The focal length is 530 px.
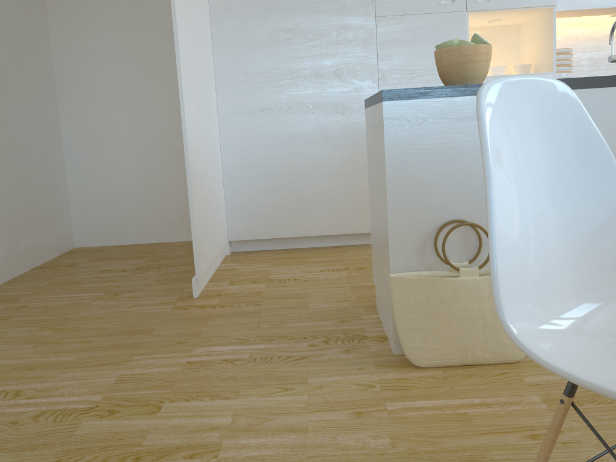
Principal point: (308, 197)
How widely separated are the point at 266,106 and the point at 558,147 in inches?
109

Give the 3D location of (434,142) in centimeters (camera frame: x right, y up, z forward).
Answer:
(44, 19, 184)

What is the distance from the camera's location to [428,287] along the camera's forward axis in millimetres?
1766

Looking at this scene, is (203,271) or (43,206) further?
(43,206)

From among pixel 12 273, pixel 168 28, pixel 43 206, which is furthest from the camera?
pixel 168 28

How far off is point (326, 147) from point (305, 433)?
2390mm

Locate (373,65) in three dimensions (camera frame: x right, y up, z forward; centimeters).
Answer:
(44, 88, 357)

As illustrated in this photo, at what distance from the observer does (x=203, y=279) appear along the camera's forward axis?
9.72 feet

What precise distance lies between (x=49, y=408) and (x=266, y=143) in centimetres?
227

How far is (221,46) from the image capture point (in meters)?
3.56

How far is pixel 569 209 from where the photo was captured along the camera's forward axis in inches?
38.5

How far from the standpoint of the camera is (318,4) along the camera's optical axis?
352 centimetres

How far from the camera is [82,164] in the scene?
427 cm

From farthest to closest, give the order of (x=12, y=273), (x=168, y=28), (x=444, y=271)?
(x=168, y=28) > (x=12, y=273) > (x=444, y=271)

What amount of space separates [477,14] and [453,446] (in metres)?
3.05

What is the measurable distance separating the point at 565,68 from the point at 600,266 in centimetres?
336

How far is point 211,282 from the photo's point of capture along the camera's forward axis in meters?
3.06

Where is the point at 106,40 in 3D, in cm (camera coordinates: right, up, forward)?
(-157, 123, 415)

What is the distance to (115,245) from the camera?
14.2 feet

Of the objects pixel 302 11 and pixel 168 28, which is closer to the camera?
pixel 302 11

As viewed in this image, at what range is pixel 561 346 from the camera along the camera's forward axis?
32.4 inches

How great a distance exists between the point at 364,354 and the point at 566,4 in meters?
3.05

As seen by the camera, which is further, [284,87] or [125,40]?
[125,40]
